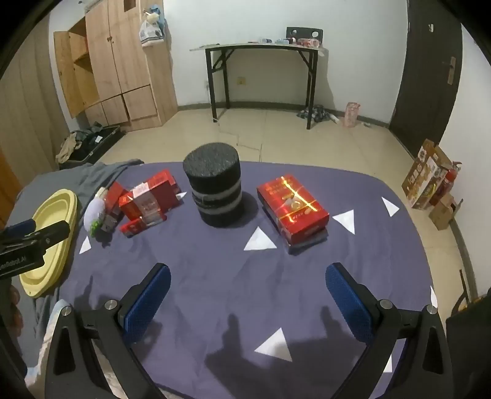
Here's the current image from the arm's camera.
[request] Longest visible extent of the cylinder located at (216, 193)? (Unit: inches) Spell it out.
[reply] Five inches
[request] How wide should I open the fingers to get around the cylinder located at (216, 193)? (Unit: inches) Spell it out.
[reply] Three inches
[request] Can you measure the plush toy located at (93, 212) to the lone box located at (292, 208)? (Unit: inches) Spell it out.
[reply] Thirteen inches
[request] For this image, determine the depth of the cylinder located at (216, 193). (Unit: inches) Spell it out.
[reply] Ten inches
